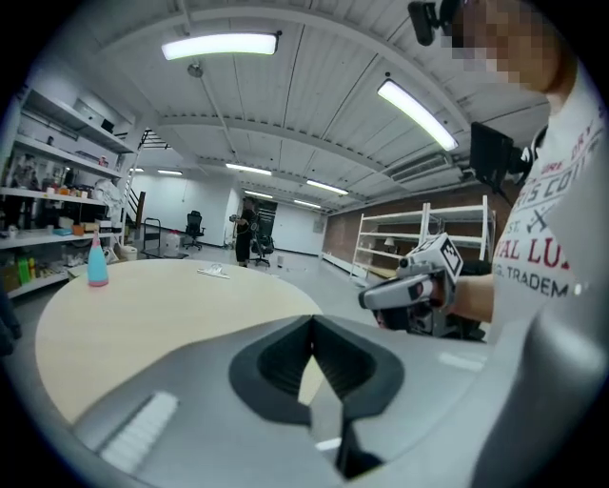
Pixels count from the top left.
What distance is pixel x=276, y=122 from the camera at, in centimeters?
203.2 centimeters.
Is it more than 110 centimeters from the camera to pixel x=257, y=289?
No.
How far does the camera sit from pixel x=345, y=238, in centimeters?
546.0 centimeters.
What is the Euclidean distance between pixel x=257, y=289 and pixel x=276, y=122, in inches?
107.5 inches.
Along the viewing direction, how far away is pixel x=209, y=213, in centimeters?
463.9 centimeters.
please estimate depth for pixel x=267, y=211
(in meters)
5.361 meters.
